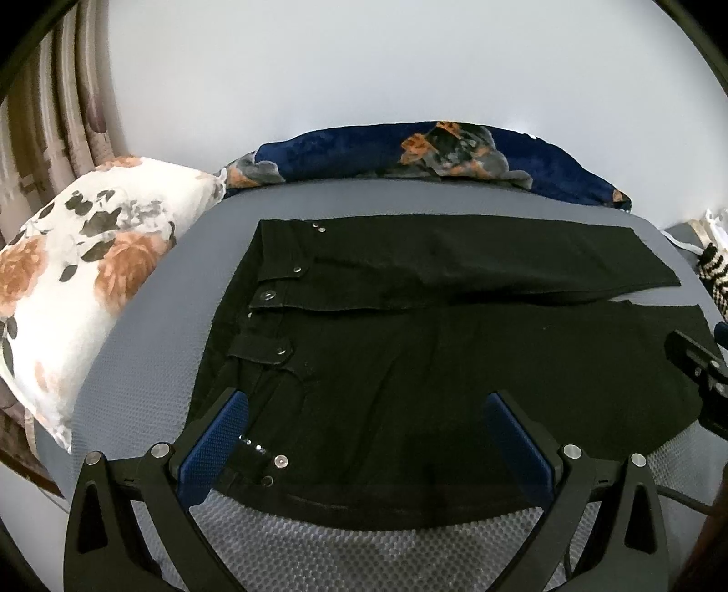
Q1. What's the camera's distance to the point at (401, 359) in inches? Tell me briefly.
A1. Estimated at 8.8 inches.

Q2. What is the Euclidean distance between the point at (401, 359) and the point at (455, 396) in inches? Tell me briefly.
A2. I get 2.1 inches.

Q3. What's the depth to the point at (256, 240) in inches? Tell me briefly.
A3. 13.9 inches or so.

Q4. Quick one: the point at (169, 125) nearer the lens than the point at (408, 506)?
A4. no

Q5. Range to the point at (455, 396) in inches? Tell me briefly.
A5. 7.7 inches, roughly.

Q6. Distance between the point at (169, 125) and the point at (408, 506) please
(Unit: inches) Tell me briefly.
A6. About 37.2 inches, straight-line.

